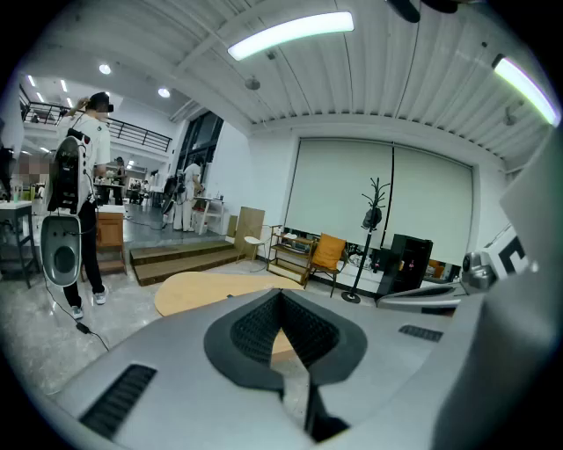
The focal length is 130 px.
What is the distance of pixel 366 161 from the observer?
6.313 ft

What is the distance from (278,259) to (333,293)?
1107 mm

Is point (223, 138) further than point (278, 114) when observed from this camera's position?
Yes

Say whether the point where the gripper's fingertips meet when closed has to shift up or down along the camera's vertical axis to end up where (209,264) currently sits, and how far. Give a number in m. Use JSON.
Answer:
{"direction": "down", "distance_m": 0.525}

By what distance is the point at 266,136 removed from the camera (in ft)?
8.423

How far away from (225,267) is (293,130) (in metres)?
2.815

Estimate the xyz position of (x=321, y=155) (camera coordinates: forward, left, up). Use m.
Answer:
(2.267, -0.784, 1.342)

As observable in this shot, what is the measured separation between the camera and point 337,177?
2153mm

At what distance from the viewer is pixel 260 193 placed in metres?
2.601

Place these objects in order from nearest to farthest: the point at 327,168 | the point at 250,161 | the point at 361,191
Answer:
1. the point at 361,191
2. the point at 327,168
3. the point at 250,161

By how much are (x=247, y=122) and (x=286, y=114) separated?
889 millimetres

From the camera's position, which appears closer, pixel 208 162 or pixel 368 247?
pixel 368 247

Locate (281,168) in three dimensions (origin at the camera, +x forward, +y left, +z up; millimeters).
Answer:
(2406, -40, 1105)

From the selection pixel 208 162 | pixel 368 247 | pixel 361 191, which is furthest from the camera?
pixel 208 162

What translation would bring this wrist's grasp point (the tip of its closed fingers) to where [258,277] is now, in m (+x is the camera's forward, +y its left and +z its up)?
(0.952, 0.188, -0.374)

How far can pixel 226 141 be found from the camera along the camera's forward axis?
3112 mm

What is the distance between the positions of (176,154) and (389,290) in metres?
7.693

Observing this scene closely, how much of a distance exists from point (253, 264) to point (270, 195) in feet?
4.368

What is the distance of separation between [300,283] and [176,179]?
9.993 feet

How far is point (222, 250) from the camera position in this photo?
7.872 feet

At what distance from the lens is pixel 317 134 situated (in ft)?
7.265

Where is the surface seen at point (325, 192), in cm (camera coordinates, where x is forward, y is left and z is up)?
(225.3, -80.3, 61.0)

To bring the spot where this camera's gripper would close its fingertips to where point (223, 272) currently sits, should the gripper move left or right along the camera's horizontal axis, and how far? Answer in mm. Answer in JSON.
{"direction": "left", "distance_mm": 843}

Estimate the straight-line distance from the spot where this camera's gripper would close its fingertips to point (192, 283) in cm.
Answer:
93.0

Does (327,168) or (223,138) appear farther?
(223,138)

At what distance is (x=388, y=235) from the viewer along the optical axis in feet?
5.896

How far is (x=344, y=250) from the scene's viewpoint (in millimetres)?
1890
